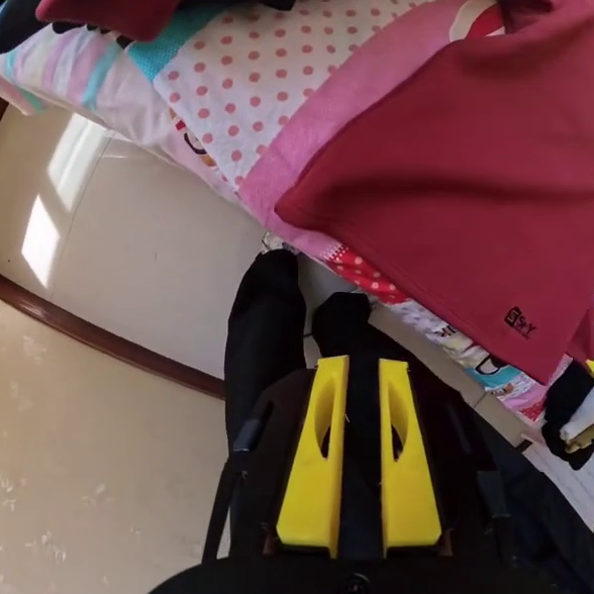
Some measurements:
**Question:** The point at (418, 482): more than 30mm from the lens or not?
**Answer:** Yes.

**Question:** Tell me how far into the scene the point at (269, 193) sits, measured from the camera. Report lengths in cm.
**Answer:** Somewhere near 24.7cm.

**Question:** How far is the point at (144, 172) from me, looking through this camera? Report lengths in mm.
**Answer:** It's roughly 735mm from the lens.

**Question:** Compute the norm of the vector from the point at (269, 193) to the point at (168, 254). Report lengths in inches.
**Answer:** Around 27.5in.

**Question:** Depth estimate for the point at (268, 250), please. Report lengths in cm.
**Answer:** 84.3cm.

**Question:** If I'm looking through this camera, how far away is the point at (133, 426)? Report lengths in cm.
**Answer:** Somewhere near 70.1cm.

